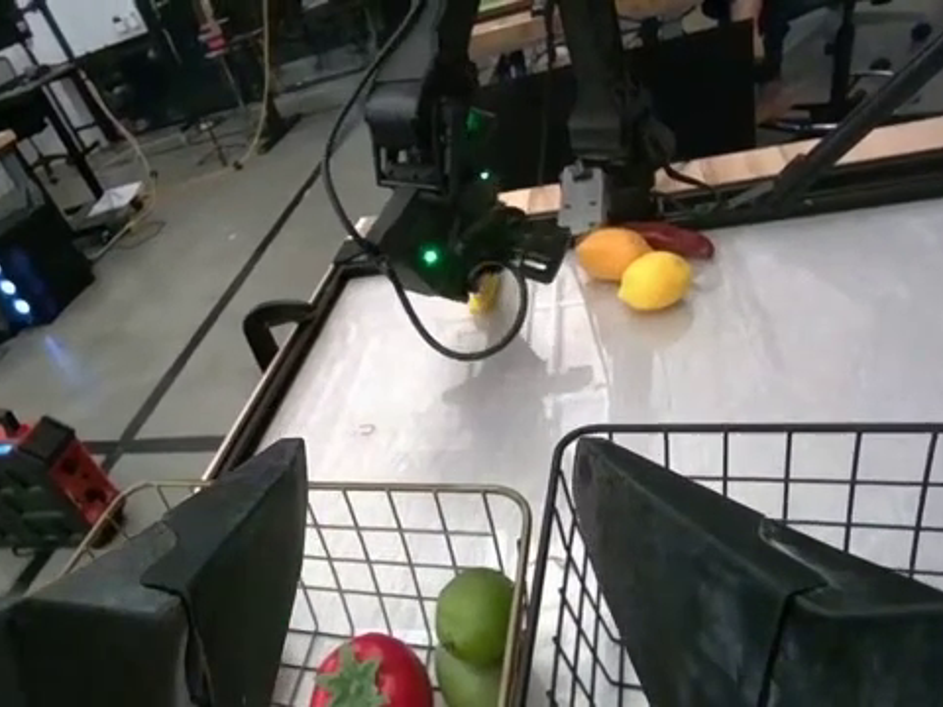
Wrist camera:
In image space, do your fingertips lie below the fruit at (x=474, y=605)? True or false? False.
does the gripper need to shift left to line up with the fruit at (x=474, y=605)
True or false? False.
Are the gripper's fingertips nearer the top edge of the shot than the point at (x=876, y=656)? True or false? True.
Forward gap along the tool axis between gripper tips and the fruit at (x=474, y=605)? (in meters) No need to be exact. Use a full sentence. The fingertips would draw level with the fruit at (x=474, y=605) after a forward move of 0.18 meters.
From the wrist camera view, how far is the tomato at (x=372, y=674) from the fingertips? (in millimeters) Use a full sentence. The gap from the gripper tips to the tomato at (x=372, y=674) is around 272 millimeters.
